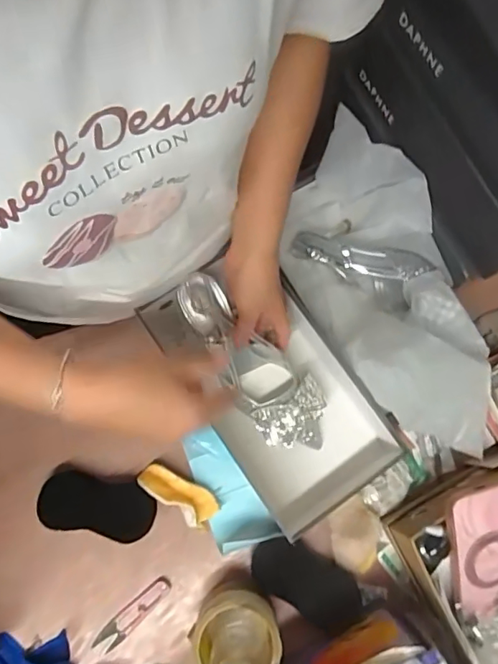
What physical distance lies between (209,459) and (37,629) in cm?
26.5

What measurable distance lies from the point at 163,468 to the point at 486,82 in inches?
19.80

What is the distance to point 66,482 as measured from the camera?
618 mm

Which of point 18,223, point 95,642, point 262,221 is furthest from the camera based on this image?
point 95,642

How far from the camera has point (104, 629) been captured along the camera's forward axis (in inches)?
23.00

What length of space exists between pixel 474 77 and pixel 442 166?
0.325 ft

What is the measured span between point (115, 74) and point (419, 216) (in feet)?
1.374

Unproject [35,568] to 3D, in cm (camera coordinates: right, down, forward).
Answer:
(-24.4, 27.0, 60.1)

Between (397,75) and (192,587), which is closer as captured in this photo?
(397,75)

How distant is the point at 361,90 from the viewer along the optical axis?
609 millimetres

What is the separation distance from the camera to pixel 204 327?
59.1 centimetres

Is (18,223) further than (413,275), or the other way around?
(413,275)

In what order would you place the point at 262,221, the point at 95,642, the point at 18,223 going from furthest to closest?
1. the point at 95,642
2. the point at 262,221
3. the point at 18,223

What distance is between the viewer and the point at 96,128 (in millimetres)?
276

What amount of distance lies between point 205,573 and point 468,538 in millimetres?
290

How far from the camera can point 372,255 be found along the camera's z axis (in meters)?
0.618

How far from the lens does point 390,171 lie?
0.590m

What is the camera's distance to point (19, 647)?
585 mm

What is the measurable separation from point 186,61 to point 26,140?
9.1 centimetres

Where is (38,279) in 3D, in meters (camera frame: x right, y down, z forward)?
(-0.144, -0.036, 0.361)

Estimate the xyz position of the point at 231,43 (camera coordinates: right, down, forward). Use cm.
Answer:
(-0.9, -15.4, 28.1)

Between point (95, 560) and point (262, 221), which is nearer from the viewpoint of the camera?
point (262, 221)

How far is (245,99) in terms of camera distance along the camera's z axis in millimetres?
314
